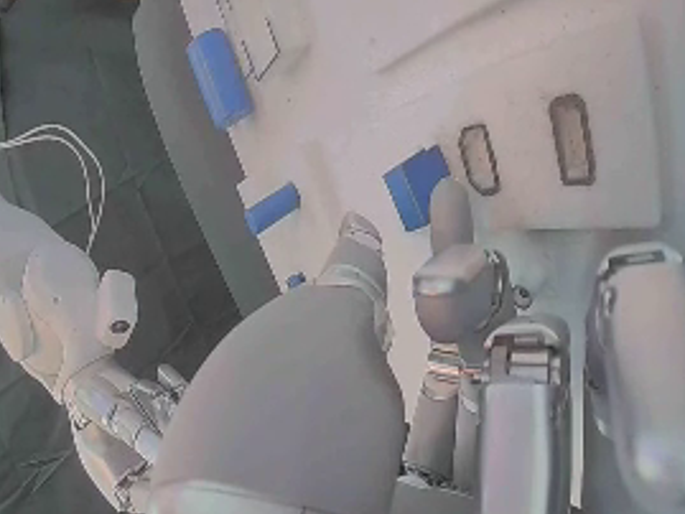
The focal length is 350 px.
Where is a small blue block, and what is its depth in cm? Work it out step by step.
Position in the image: (215, 67)
Opposite edges: (202, 33), (236, 121)
Apparent size = sqrt((236 - 202)^2 + (121 - 33)^2) = 94 px
Actual size: about 6.2 cm
Depth = focal length * actual size / apparent size = 350 * 6.2 / 94 = 23.1 cm
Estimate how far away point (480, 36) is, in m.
0.107
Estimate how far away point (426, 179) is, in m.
0.130
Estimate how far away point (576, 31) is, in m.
0.082
